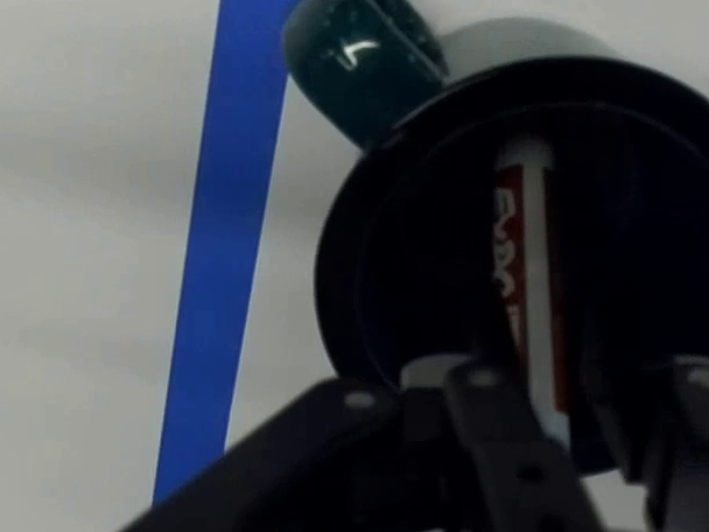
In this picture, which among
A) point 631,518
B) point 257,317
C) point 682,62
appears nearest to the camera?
point 682,62

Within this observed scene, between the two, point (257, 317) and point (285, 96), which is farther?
point (257, 317)

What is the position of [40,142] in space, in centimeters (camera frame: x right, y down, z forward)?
(-10.0, -3.9, 27.6)

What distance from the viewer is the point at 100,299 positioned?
0.975 ft

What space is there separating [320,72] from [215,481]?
4.27 inches

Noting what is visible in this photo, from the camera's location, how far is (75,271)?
29.4cm

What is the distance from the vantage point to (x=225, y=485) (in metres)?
0.103

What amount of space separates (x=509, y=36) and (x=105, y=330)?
173mm

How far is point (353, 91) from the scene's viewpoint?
0.187 metres

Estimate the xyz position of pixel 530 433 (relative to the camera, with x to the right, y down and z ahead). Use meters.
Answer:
(0.023, 0.022, 0.110)

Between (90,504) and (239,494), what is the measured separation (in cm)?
25.6

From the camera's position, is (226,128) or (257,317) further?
(257,317)

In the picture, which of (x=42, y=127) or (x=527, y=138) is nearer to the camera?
(x=527, y=138)

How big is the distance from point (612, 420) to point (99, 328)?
203mm

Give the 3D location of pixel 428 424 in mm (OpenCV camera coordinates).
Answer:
(11, 23, 124)

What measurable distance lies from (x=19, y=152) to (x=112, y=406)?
97mm

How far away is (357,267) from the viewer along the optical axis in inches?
7.23

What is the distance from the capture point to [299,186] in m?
0.276

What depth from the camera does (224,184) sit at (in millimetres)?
278

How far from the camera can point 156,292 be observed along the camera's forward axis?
29.5 cm

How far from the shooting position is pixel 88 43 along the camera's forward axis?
0.262m

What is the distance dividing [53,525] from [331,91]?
233 millimetres

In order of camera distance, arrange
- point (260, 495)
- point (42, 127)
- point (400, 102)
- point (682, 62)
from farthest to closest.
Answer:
point (42, 127) → point (682, 62) → point (400, 102) → point (260, 495)
